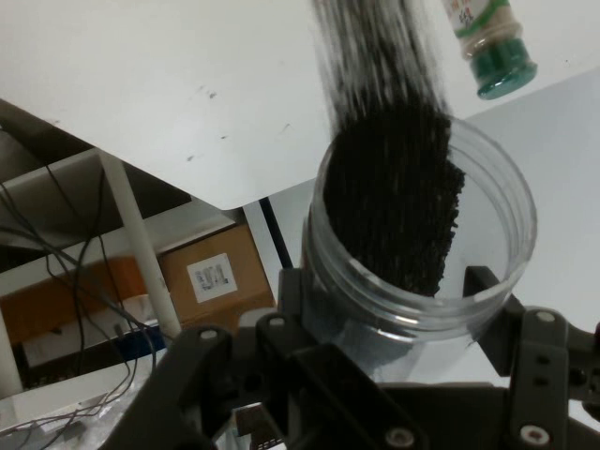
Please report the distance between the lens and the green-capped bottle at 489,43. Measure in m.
Depth: 0.34m.
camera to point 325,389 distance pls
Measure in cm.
It's about 11cm away.
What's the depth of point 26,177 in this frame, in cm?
125cm from the camera.
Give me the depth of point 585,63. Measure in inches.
Point 585,63 sits about 31in away.
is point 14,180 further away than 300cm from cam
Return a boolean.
false
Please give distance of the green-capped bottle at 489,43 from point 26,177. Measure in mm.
Just about 1159mm.
